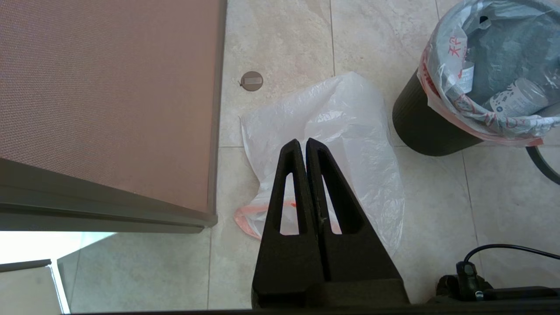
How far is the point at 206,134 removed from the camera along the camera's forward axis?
622mm

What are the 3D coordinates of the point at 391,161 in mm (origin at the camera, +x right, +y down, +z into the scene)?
(231, -4, 581)

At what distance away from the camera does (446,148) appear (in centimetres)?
64.5

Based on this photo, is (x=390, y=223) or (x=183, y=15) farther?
(x=390, y=223)

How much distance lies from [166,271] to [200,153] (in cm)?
28.0

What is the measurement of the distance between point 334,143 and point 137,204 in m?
0.38

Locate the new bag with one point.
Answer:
(332, 148)

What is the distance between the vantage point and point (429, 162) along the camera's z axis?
2.311ft

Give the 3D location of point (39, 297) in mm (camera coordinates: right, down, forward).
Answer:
(-474, 268, 578)

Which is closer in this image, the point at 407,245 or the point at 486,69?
the point at 486,69

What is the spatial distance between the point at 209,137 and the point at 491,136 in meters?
0.54

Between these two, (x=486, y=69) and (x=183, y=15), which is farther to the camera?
(x=486, y=69)

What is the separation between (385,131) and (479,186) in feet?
1.04

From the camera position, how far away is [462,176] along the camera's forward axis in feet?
2.28

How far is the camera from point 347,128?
566 millimetres

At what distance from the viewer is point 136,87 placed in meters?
0.33

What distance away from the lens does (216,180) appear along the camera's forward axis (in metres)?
0.69

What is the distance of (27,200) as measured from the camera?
0.19 m
